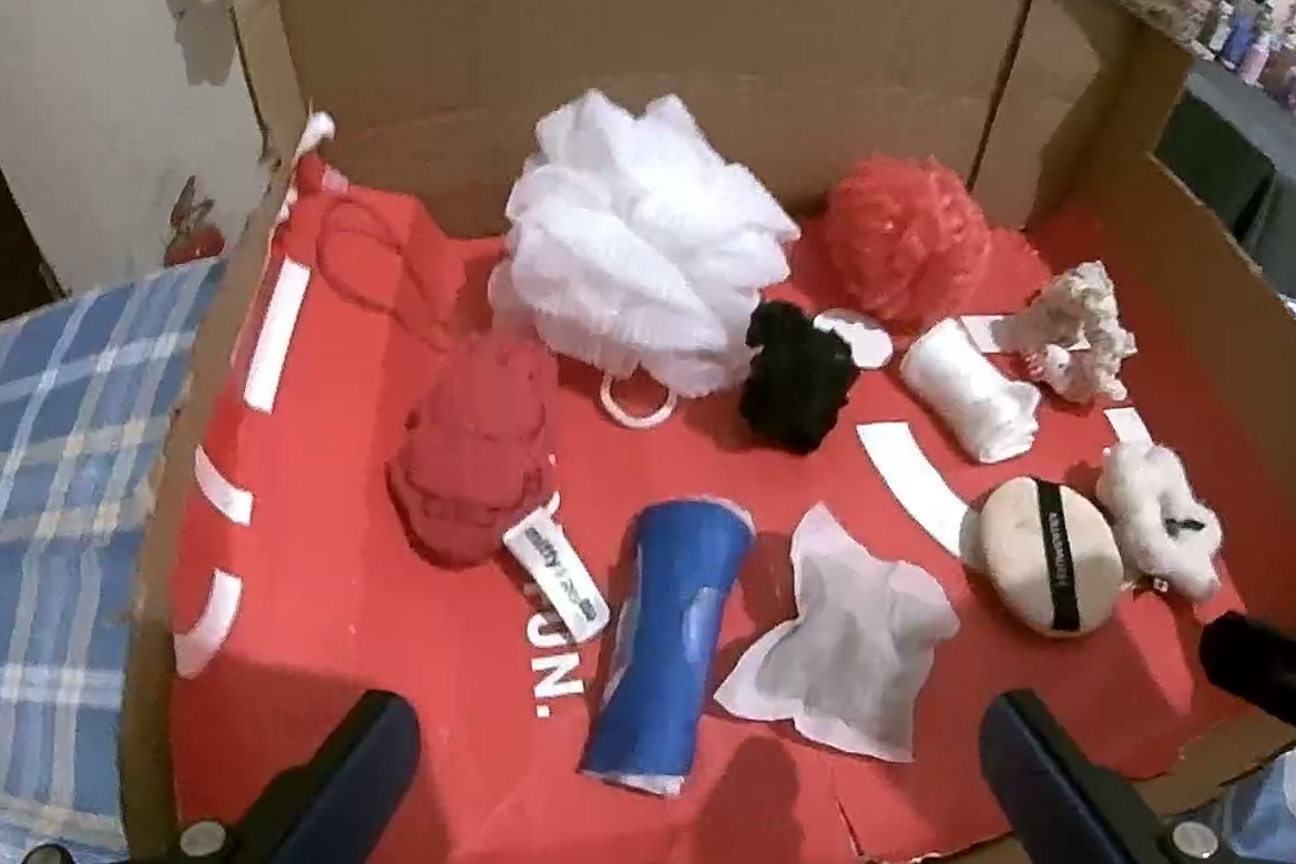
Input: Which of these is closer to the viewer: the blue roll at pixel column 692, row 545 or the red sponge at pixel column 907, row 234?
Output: the blue roll
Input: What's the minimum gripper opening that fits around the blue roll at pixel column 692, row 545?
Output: 2.4 cm
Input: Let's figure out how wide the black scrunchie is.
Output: 2.9 cm
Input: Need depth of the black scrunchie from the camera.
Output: 18.6 cm
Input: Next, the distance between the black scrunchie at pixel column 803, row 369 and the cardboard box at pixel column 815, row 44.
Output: 13.9 cm
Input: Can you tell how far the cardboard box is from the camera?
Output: 21.2 cm
